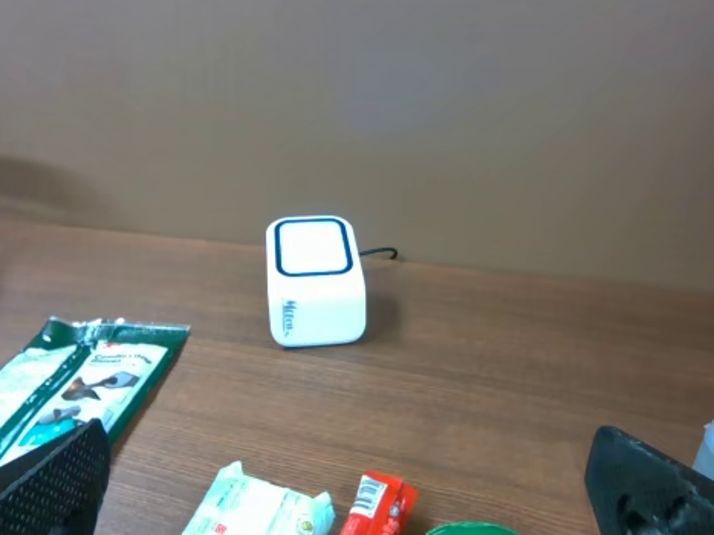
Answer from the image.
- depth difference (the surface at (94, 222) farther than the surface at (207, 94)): 13.2 cm
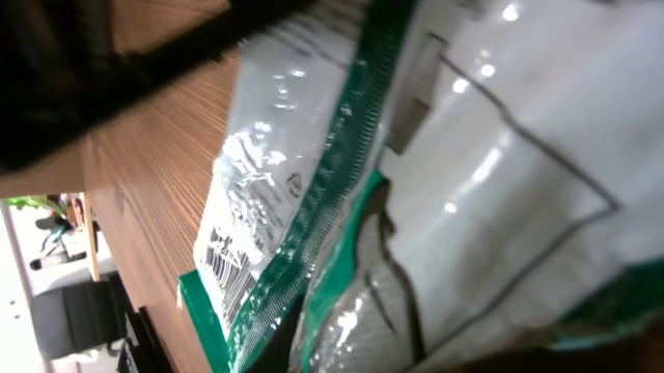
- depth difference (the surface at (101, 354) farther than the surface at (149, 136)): 189.9 cm
